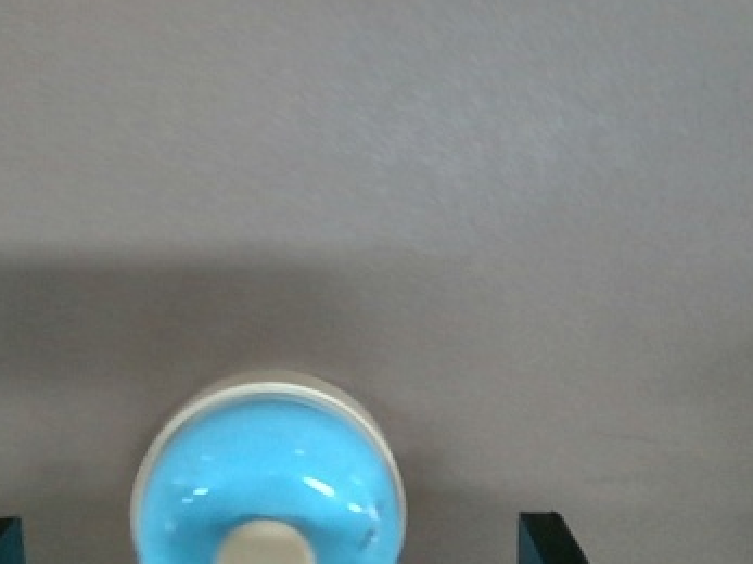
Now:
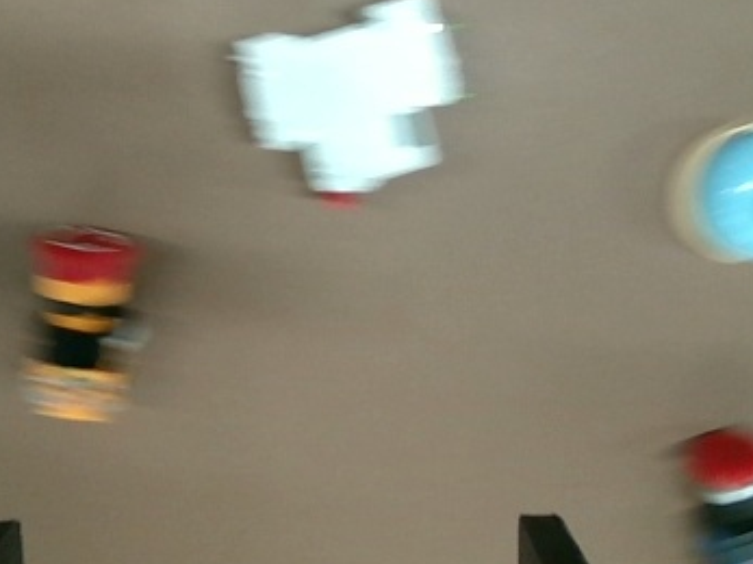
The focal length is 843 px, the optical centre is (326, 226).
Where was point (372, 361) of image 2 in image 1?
[153, 266]
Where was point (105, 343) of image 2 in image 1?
out of view
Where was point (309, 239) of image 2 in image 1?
out of view
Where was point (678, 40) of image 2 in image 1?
out of view
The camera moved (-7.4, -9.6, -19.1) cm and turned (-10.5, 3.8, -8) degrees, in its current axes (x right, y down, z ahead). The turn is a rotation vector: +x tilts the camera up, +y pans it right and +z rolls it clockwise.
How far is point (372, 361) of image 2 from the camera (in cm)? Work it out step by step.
In image 1: (153, 266)
Lens distortion: small
Without the rotation = (153, 266) rotated by (10.5, -3.8, 8) degrees = (99, 81)
Parallax in y = 81 - 361 = -280 px
Pixels from centre = 81 - 226 = -145 px
Depth = (focal length × move down - pixels from centre × move ahead) / parallax = (843 × (-9.6) - (-145) × (-19.1)) / (-280) = (-8092.8 - 2769.5) / (-280) = -10862.3 / (-280) = 38.8 cm
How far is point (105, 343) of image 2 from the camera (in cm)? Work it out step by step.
In image 1: out of view, so can't triangulate
Depth by eye ≈ 35.0 cm
